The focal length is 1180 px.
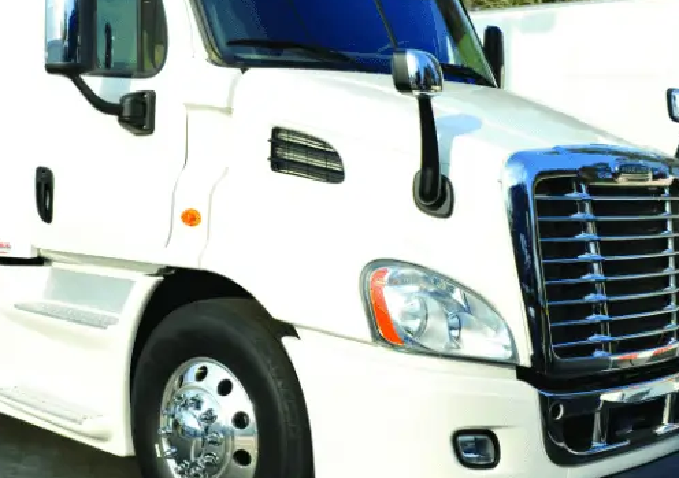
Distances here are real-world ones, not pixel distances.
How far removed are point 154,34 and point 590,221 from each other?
193 centimetres

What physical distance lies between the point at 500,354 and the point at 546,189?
0.61 metres

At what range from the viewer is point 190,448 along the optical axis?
15.3 ft

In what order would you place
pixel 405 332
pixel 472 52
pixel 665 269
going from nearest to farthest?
1. pixel 405 332
2. pixel 665 269
3. pixel 472 52

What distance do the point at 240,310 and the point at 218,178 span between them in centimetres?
52

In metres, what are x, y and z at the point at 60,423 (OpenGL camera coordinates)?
(-1.23, -0.82, -5.20)

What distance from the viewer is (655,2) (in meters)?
14.9

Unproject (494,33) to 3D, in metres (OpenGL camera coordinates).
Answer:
(0.85, 1.13, -6.52)

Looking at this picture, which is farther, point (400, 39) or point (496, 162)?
point (400, 39)

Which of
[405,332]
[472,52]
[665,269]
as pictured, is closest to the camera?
[405,332]

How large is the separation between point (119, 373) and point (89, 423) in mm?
291

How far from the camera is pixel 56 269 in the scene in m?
5.46

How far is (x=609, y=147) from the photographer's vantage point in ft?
15.4

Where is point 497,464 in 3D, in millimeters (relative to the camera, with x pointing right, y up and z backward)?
(538, -774, -4215)

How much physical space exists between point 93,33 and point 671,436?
111 inches

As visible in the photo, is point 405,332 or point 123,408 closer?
point 405,332

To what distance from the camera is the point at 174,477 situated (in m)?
4.77

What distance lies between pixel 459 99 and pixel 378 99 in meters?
0.56

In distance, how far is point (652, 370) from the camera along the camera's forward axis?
15.7 feet

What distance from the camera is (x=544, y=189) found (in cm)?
428

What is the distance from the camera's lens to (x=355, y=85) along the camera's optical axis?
183 inches

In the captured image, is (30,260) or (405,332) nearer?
(405,332)

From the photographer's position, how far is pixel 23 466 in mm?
5889
